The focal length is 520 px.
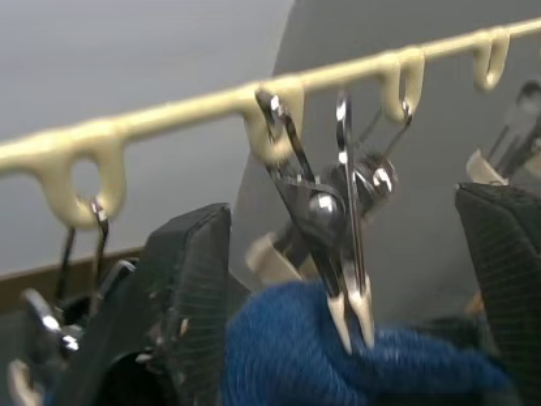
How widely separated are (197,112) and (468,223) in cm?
6.0

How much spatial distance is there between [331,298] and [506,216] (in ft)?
0.119

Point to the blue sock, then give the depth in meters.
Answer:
[320, 355], 0.110 meters

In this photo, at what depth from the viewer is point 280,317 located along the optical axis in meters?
0.115

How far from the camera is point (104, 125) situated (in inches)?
3.71

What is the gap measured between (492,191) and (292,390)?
0.058m

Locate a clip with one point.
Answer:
(333, 217)

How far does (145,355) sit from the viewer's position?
6.6 centimetres

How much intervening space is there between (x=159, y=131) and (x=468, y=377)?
3.11 inches

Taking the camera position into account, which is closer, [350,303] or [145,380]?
[145,380]

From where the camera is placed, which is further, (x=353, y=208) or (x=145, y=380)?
(x=353, y=208)

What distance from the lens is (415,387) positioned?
0.337 ft

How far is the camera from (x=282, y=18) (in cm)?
97.6

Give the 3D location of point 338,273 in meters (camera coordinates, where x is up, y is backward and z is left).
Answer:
(-0.013, -0.097, -0.013)

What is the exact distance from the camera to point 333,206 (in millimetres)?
95

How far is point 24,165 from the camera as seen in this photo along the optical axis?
0.088 m

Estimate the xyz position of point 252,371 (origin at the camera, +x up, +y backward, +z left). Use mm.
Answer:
(-36, -114, 4)

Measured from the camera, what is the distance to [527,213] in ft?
0.264
